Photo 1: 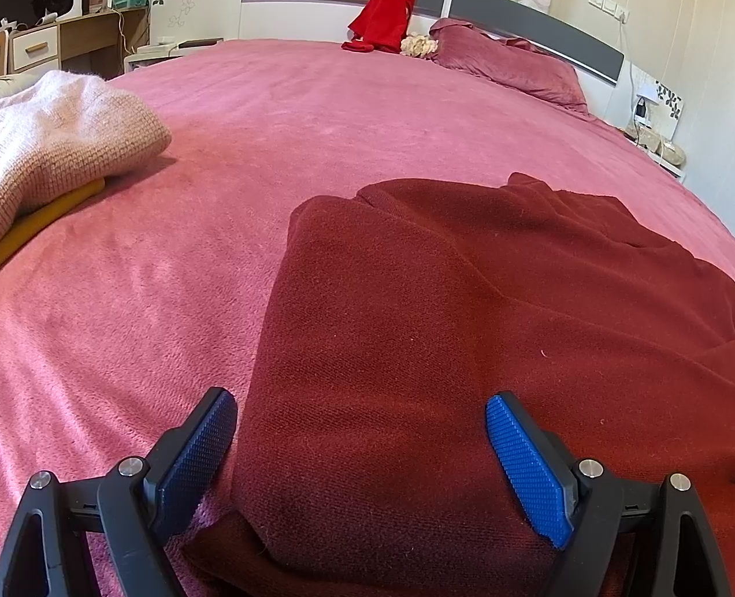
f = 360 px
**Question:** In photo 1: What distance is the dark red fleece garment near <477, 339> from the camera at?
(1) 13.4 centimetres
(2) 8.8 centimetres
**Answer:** (1) 13.4 centimetres

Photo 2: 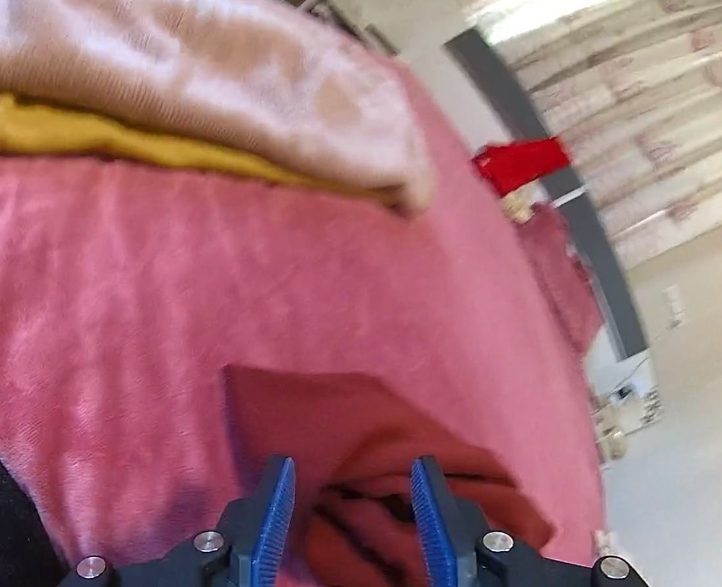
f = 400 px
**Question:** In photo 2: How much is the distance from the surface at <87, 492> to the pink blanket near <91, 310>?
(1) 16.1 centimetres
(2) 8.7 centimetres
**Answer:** (2) 8.7 centimetres

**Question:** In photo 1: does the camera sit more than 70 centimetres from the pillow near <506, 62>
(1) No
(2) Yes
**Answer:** (2) Yes

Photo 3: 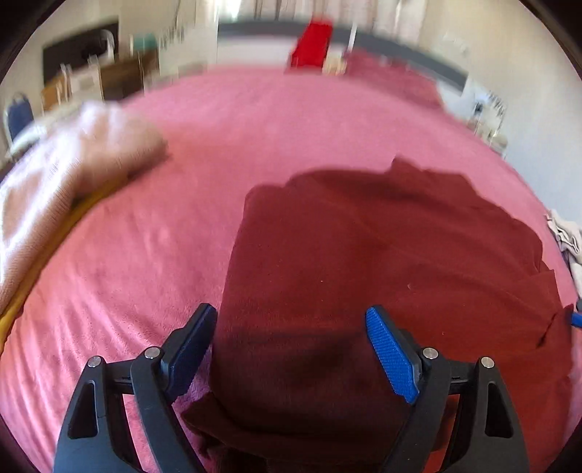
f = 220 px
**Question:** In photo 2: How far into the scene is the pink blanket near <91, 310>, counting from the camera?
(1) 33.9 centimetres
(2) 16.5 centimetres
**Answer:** (2) 16.5 centimetres

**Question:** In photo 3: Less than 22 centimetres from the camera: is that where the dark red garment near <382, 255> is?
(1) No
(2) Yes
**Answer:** (2) Yes

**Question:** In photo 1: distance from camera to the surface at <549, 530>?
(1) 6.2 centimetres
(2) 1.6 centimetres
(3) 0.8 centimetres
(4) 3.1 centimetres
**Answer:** (1) 6.2 centimetres

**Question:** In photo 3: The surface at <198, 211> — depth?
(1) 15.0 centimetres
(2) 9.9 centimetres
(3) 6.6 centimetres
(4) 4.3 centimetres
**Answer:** (1) 15.0 centimetres

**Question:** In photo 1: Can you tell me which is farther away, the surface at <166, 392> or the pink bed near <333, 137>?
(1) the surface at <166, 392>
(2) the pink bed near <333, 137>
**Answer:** (2) the pink bed near <333, 137>

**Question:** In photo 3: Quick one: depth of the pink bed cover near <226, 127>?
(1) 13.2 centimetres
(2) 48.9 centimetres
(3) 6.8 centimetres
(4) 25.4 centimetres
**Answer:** (4) 25.4 centimetres

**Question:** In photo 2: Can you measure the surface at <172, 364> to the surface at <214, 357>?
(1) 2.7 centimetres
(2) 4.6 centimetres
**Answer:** (1) 2.7 centimetres

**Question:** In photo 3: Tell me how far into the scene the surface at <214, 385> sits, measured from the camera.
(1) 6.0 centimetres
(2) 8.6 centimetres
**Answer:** (2) 8.6 centimetres

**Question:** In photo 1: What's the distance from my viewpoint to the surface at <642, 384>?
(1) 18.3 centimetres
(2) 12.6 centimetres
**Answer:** (2) 12.6 centimetres

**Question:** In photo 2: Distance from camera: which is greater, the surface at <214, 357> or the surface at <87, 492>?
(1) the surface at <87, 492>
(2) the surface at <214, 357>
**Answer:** (2) the surface at <214, 357>

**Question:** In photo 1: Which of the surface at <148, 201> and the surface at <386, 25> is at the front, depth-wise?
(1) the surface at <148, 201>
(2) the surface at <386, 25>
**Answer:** (1) the surface at <148, 201>

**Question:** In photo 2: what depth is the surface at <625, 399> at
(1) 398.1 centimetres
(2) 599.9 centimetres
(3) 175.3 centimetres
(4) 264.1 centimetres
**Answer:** (3) 175.3 centimetres

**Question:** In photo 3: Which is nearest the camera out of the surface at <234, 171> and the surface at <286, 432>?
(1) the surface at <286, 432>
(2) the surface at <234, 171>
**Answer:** (1) the surface at <286, 432>

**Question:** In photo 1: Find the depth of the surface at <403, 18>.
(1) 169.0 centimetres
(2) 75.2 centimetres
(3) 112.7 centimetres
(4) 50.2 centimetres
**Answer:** (3) 112.7 centimetres

